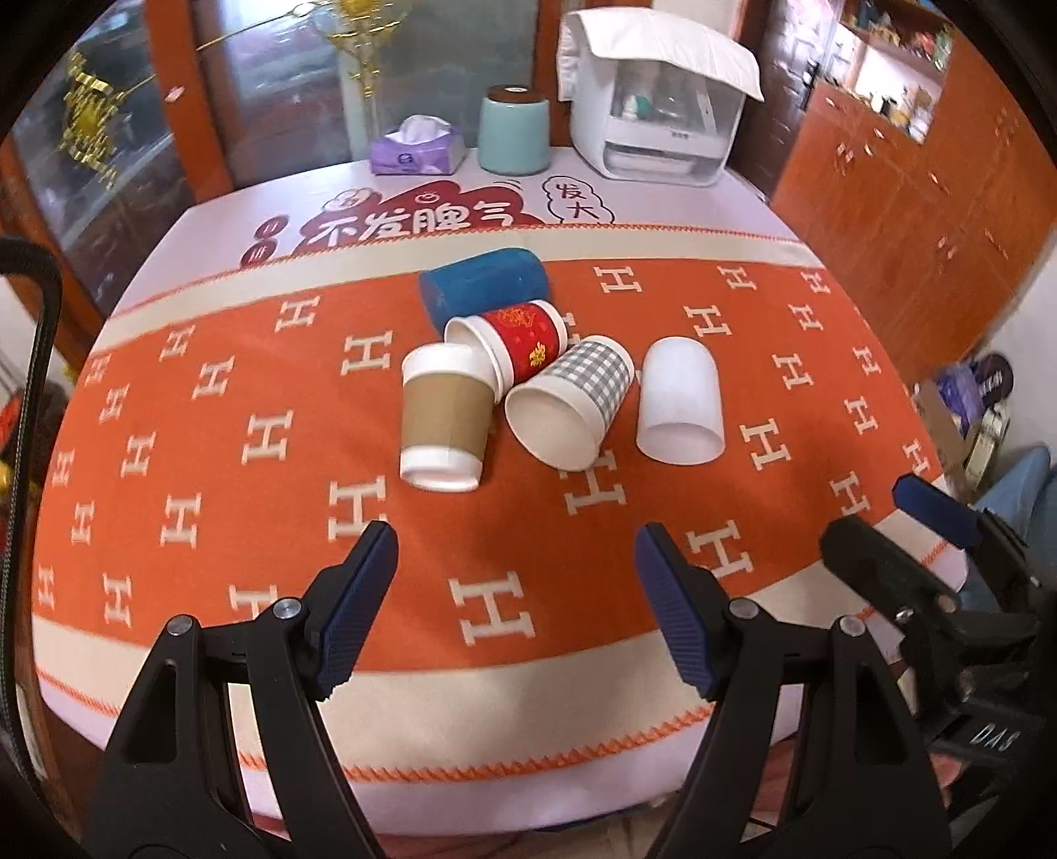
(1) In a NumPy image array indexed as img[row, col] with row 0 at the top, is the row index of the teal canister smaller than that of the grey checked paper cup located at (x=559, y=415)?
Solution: yes
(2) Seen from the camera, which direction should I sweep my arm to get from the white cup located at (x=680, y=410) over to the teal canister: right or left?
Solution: left
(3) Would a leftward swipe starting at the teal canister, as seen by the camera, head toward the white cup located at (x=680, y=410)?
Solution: no
